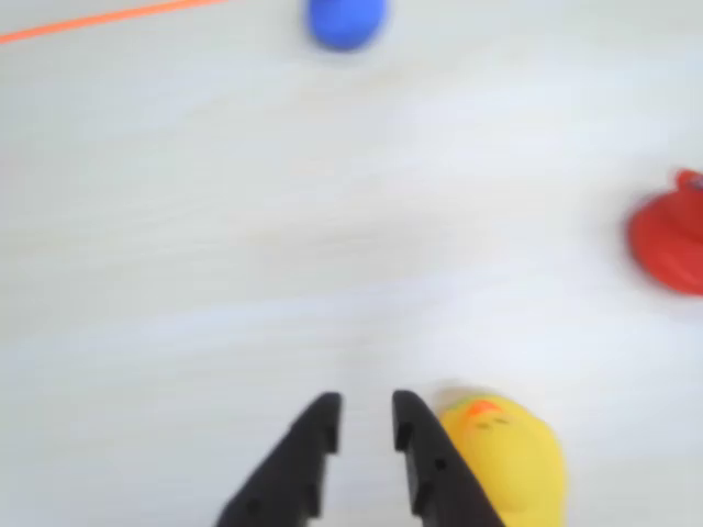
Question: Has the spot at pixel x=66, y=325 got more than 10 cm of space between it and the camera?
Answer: Yes.

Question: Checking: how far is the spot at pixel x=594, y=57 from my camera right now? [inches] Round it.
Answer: 11 in.

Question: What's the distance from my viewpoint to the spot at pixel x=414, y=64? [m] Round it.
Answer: 0.29 m.

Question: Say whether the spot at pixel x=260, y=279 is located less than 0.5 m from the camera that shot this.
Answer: Yes.

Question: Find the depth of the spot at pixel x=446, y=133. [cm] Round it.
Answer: 26 cm.

